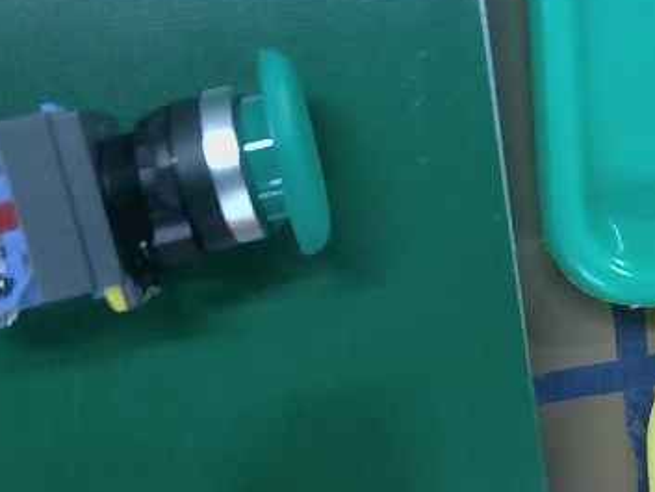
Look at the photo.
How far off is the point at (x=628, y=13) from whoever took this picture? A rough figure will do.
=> From where the picture was taken, the point at (x=628, y=13) is about 24cm away.
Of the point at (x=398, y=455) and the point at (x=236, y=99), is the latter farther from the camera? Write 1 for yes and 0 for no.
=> 0
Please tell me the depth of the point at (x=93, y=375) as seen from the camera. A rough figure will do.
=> The point at (x=93, y=375) is at a depth of 19cm.
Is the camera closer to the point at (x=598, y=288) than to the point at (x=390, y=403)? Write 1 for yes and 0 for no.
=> 0
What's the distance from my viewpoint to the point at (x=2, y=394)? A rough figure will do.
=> The camera sees the point at (x=2, y=394) at a depth of 19cm.
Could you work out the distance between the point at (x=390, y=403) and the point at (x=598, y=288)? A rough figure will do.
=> The direct distance between the point at (x=390, y=403) and the point at (x=598, y=288) works out to 8cm.
